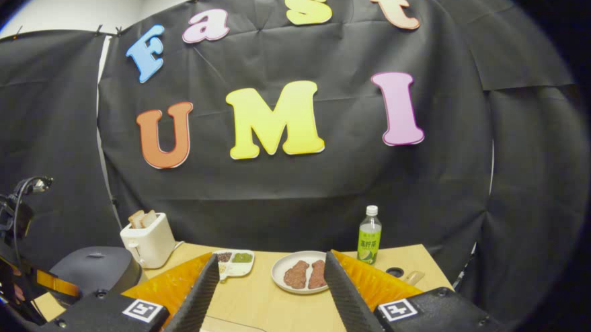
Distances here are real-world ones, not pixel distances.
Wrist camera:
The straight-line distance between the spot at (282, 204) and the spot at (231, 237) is 27.7 cm.
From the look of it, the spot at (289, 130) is 78.4 cm from the camera.
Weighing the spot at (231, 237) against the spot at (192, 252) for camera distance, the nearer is the spot at (192, 252).
